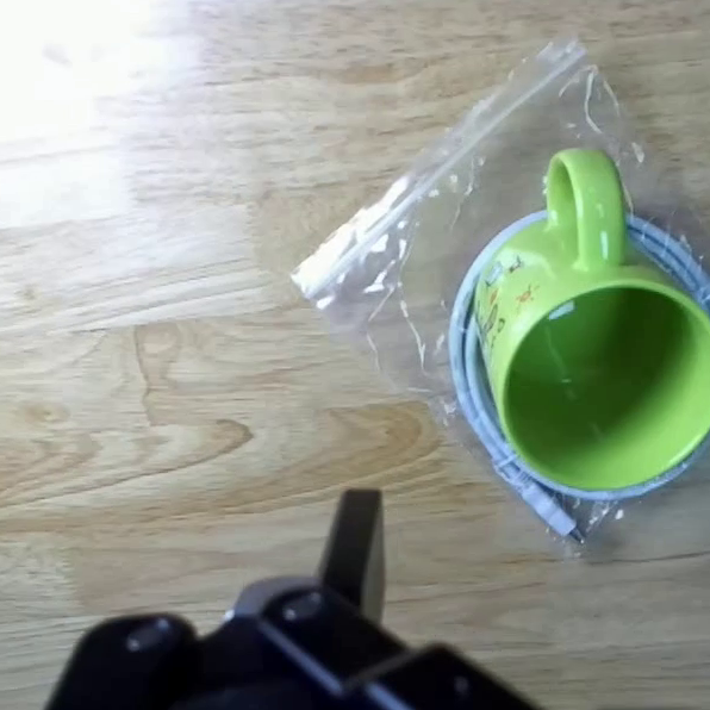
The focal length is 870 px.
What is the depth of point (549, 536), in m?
0.449
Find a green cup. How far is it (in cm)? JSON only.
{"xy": [604, 353], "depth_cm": 41.0}
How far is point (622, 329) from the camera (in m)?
0.404
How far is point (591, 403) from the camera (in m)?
0.390
